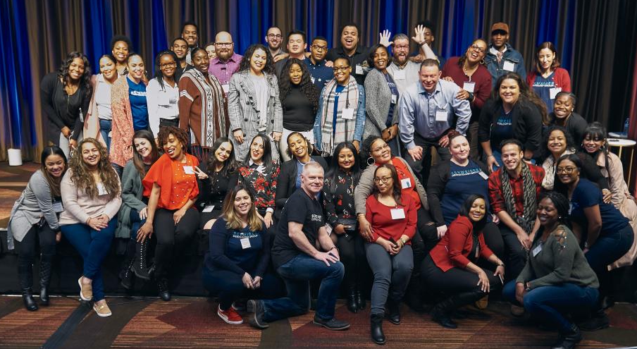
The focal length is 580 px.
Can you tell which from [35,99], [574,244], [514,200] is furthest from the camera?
[35,99]

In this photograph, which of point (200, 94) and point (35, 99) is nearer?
point (200, 94)

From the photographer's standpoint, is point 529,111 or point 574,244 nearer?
point 574,244

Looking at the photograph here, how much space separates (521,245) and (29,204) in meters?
3.11

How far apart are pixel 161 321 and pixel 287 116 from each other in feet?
5.69

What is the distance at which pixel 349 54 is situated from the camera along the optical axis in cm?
478

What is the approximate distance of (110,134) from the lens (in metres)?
4.35

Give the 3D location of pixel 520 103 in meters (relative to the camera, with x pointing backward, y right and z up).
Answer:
(-3.98, 1.39, 0.49)

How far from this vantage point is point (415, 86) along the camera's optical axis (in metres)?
4.24

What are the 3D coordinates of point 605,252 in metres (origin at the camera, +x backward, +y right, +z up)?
(-3.42, 1.70, -0.46)

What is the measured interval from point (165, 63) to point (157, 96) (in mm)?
248

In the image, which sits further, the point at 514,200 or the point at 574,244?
the point at 514,200

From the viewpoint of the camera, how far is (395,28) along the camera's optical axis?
6201mm

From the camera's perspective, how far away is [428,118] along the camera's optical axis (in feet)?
13.9

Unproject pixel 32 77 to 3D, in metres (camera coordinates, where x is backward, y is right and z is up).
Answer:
(-6.60, -3.27, 1.10)

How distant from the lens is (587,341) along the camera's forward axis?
334cm

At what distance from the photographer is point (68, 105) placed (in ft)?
14.4

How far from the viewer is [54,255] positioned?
12.3 ft

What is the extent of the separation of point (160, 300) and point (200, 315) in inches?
14.9

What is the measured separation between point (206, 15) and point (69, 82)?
2256 millimetres

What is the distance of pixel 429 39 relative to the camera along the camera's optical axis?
5.02 m

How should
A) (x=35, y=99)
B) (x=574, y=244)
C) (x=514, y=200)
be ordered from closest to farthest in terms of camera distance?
(x=574, y=244) → (x=514, y=200) → (x=35, y=99)

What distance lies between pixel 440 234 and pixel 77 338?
227 cm
